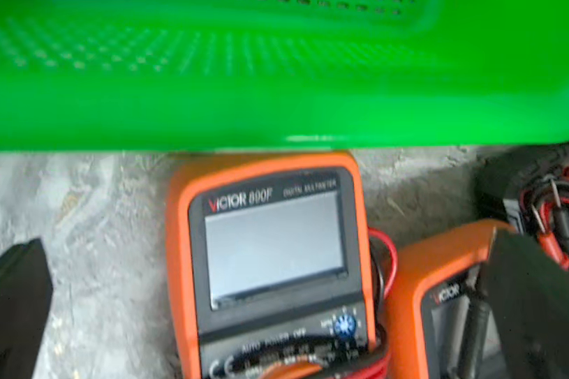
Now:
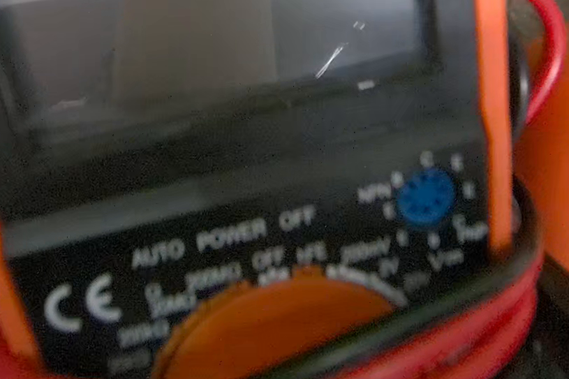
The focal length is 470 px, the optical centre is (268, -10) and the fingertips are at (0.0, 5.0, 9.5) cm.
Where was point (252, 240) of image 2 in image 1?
[283, 342]
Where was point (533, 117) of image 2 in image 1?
[388, 292]
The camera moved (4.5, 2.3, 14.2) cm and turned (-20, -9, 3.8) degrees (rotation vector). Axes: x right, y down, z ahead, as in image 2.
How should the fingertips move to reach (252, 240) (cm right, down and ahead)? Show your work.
Same point in image 1: (283, 342)
Lens distortion: small
With the camera's turn undone = (283, 342) rotated by (20, 9, -3.8) degrees = (365, 132)
Shift in x = 365 - 252 = 113 px
Pixels from centre = 365 - 268 = 97 px
Depth = (focal length · move right - pixels from centre · move ahead) / shift = (470 · 4.5 - 97 · 14.2) / 113 = (2115 - 1377.4) / 113 = 737.6 / 113 = 6.5 cm
Right of the camera ≈ -0.2 cm
Down from the camera ≈ 3.3 cm
From the fingertips = (right, down, depth) - fingertips = (-0.2, 3.3, 6.5) - (0.0, 5.0, 9.5) = (-0.2, -1.7, -3.0) cm
Would closing now pinch that exact spot? no
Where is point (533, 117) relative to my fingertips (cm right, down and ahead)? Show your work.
Same point in image 1: (388, 292)
Lens distortion: small
With the camera's turn undone = (388, 292) rotated by (20, 9, -3.8) degrees = (461, 96)
Shift in x = 461 - 533 = -72 px
Pixels from centre = 461 - 268 = 193 px
Depth = (focal length · move right - pixels from centre · move ahead) / shift = (470 · 4.5 - 193 · 14.2) / (-72) = (2115 - 2740.6) / (-72) = -625.6 / (-72) = 8.7 cm
Right of the camera = (x - centre x) · depth / focal length = (533 - 268) · 8.7 / 470 = 4.9 cm
Down from the camera = (y - centre y) · depth / focal length = (117 - (-10)) · 8.7 / 470 = 2.4 cm
From the fingertips = (right, down, depth) - fingertips = (4.9, 2.4, 8.7) - (0.0, 5.0, 9.5) = (4.9, -2.6, -0.8) cm
Would closing now pinch that exact spot? no
